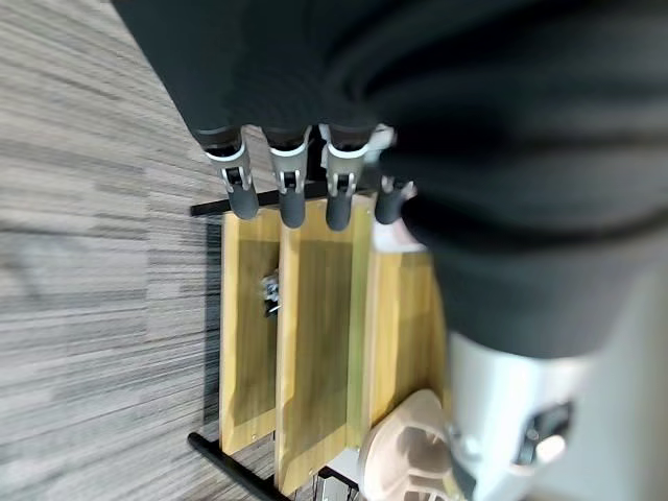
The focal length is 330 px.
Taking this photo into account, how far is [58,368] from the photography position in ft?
1.841

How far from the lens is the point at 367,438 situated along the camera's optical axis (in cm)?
47.8

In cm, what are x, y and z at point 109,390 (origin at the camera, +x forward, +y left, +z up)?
(62.8, 44.4, -22.8)

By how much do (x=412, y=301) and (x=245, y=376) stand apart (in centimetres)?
42.5

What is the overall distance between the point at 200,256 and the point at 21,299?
1.035 ft

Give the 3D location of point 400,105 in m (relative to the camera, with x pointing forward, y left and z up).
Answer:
(0.062, -0.011, 0.031)

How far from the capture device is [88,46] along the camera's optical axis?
1.823 feet

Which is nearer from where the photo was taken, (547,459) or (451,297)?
(451,297)

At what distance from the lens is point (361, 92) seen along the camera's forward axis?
0.221ft

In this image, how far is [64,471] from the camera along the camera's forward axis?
576 millimetres

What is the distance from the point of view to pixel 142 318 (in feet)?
2.187

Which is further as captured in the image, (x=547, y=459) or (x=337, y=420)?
(x=337, y=420)

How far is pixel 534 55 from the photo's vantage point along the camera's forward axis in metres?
0.044

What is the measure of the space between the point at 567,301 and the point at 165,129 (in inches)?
31.22

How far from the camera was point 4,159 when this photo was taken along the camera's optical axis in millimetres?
485

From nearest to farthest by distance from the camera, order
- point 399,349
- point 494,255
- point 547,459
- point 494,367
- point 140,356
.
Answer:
point 494,255
point 494,367
point 547,459
point 399,349
point 140,356

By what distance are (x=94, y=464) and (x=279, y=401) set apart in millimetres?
369

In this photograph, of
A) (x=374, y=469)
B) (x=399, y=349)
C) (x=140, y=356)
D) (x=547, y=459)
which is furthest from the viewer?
(x=140, y=356)

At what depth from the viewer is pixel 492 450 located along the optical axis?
10.2cm

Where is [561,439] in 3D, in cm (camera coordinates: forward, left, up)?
(9.6, -6.5, -5.0)

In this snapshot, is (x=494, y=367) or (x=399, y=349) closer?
(x=494, y=367)

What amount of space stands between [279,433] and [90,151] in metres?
0.613

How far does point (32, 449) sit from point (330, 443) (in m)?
0.525
